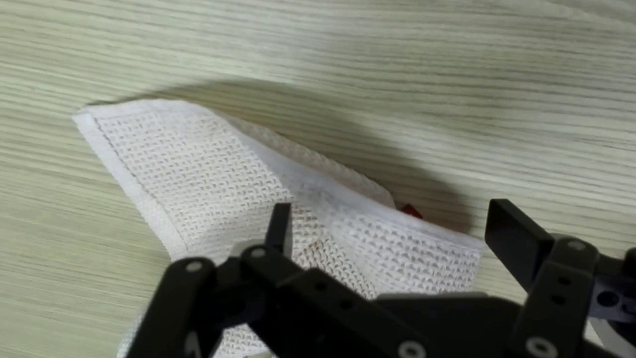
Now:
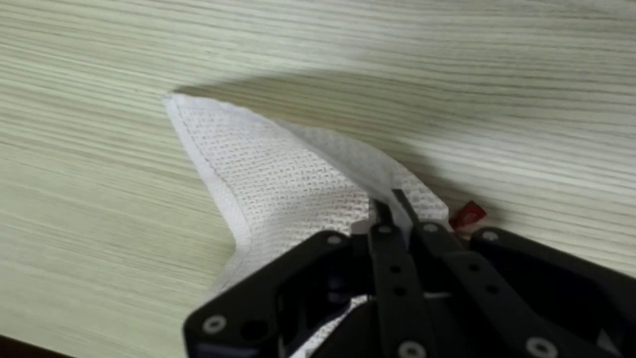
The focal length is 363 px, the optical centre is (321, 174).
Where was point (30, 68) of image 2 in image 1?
out of view
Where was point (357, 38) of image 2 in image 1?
[268, 32]
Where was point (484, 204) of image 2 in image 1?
[408, 202]
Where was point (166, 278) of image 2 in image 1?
[89, 289]
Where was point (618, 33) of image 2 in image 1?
[522, 30]
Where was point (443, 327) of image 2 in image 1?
on the gripper
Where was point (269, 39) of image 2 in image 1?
[174, 32]
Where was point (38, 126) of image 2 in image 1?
out of view
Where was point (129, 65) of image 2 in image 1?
[20, 60]
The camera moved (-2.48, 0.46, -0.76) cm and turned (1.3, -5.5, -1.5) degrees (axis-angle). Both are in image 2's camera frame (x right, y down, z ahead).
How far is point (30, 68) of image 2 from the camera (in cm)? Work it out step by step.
In image 1: out of view, so can't triangulate
Estimated depth ≈ 23.4 cm
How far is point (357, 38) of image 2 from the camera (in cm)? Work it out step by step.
In image 1: (268, 32)
Lens distortion: small
Without the rotation = (268, 32) rotated by (-1.3, 5.5, 1.5) degrees = (307, 42)
Disparity in x = 307 - 357 = -50 px
Pixels from centre = 307 - 321 = -14 px
Depth = (focal length × move right - pixels from centre × move ahead) / disparity = (363 × (-2.48) - (-14) × (-0.76)) / (-50) = (-900.24 - 10.64) / (-50) = -910.88 / (-50) = 18.2 cm
